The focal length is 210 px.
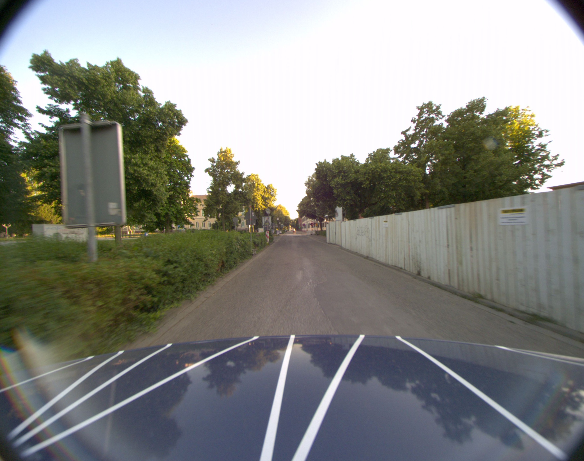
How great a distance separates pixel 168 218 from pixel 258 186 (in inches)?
1677

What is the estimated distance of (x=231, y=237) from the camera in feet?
25.7

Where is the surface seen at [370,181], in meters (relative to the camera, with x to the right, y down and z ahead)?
(7.34, -4.86, 19.48)

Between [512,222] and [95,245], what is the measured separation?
10.9 metres

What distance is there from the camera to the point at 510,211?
3.57m

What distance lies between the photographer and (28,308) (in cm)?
186

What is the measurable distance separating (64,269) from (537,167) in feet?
104

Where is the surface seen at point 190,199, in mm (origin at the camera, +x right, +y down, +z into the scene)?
(-15062, -4851, 30221)

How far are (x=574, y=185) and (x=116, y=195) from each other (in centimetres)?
7177

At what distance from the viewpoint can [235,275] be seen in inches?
303

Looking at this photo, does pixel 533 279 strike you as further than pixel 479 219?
No

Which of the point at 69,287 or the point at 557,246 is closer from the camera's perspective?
the point at 69,287

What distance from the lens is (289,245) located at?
20740 millimetres

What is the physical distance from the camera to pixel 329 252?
14752 mm

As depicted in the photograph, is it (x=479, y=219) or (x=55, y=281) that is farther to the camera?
(x=479, y=219)

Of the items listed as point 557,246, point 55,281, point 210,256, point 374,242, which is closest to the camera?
point 55,281

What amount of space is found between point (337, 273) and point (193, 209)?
2709 cm

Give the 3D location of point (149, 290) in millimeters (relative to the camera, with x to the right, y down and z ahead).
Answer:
(-2270, 905, 3250)

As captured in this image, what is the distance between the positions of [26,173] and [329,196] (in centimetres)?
2856

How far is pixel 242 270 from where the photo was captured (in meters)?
8.74

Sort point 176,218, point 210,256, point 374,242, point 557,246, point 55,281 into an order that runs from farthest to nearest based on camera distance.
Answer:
point 176,218 > point 374,242 > point 210,256 > point 557,246 > point 55,281

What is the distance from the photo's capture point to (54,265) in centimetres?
381

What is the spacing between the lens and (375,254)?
9539 millimetres
